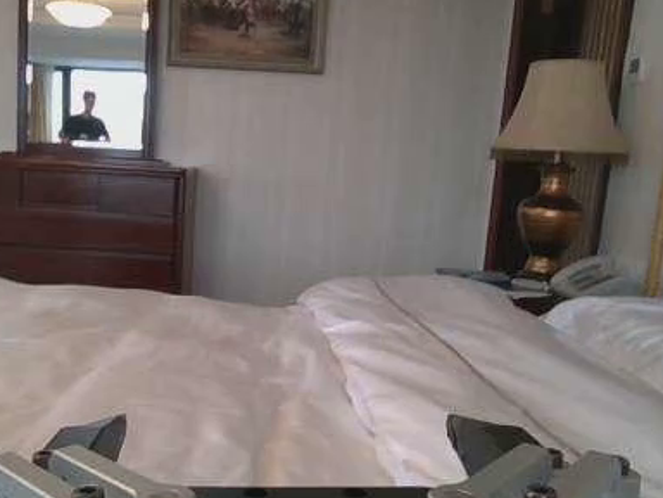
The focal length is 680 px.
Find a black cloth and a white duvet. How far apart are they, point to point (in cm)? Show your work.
Black cloth: at (82, 128), depth ≈ 350.7 cm
White duvet: at (335, 388), depth ≈ 101.4 cm
Offset across the image ≈ 137.4 cm
Depth offset = 350.7 - 101.4 = 249.3 cm
Distance = √(offset across the image² + depth offset²) = √(137.4² + 249.3²) = 284.7 cm
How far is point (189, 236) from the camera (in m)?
3.453
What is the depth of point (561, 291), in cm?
198.7
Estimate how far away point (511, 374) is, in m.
0.895
